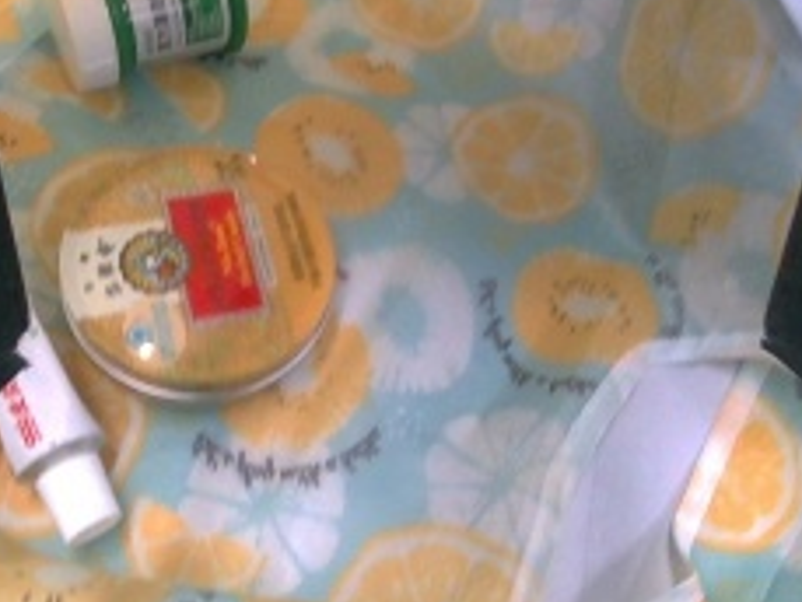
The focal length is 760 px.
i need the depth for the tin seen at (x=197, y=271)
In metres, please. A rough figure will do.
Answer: The tin seen at (x=197, y=271) sits about 0.19 metres away.
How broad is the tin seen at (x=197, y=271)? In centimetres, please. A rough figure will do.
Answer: 7 centimetres
